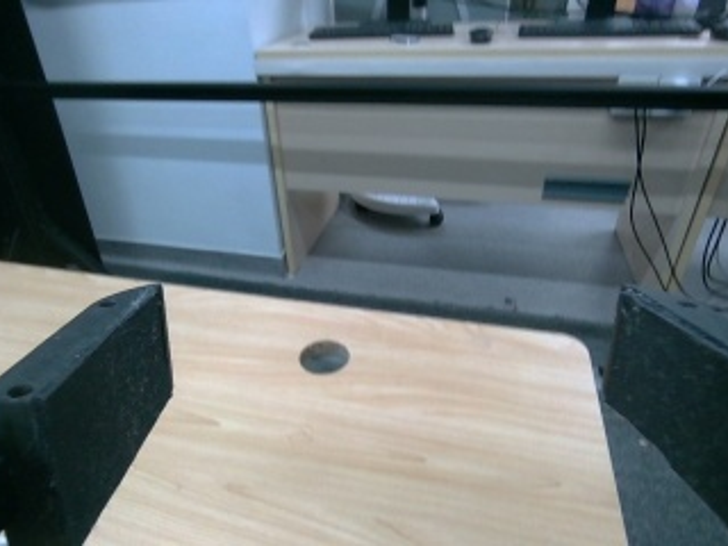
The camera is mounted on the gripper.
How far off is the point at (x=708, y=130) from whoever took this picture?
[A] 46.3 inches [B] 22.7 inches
[A] 46.3 inches
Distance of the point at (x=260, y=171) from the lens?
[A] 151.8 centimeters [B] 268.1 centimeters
[A] 151.8 centimeters
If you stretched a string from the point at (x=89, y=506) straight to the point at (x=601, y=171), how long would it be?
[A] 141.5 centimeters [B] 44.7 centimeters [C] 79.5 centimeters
[A] 141.5 centimeters
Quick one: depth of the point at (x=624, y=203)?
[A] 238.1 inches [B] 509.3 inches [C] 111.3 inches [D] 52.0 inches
[D] 52.0 inches
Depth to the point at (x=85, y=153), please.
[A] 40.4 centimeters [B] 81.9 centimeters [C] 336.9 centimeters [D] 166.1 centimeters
[D] 166.1 centimeters
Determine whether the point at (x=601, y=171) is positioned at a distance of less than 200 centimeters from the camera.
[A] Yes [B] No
[A] Yes
